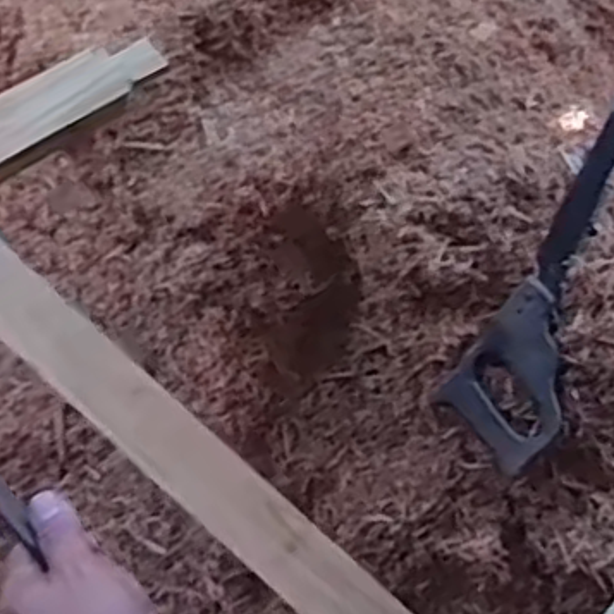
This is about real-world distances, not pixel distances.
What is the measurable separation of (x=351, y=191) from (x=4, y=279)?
0.315 meters

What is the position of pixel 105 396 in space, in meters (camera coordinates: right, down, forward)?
(-0.141, 0.063, 0.713)

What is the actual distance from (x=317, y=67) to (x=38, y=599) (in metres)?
0.616

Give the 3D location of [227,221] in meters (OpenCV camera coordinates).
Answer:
(-0.076, -0.084, 0.966)

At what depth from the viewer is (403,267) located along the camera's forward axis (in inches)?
35.13

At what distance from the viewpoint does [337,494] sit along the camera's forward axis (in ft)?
3.289

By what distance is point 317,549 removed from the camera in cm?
70.1

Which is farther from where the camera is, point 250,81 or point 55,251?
point 55,251

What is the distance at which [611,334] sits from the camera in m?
0.871

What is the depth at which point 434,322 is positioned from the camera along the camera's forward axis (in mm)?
915

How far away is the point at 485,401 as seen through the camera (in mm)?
894

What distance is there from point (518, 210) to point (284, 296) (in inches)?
9.65

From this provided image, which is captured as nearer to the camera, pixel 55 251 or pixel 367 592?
pixel 367 592

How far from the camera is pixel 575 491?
918mm

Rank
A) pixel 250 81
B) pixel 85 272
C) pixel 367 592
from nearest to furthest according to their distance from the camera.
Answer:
pixel 367 592, pixel 250 81, pixel 85 272

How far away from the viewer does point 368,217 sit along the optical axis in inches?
35.29

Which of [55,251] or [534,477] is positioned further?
[55,251]

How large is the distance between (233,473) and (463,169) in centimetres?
35.7

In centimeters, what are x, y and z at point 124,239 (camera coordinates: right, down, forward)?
(-18.8, -7.0, 104.0)

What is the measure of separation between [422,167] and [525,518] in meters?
0.356

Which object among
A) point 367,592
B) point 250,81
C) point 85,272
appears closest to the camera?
point 367,592

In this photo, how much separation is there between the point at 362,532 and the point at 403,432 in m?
0.106

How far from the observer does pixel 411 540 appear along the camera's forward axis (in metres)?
0.979
